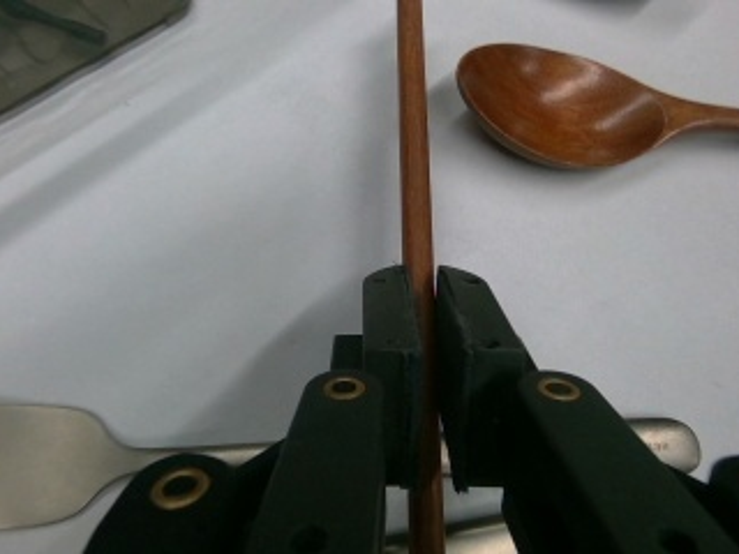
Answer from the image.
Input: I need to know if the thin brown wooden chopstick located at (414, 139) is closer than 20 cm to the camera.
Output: Yes
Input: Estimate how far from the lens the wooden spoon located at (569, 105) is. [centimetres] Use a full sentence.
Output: The estimated depth of the wooden spoon located at (569, 105) from the camera is 14.4 cm.
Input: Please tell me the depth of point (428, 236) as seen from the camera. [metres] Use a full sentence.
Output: The range from the camera to point (428, 236) is 0.103 m.
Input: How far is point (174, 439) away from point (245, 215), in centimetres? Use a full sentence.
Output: The distance separating point (174, 439) and point (245, 215) is roughly 5.8 cm.
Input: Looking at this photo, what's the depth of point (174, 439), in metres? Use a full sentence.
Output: Point (174, 439) appears at a camera distance of 0.111 m.
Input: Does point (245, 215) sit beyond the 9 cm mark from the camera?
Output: Yes
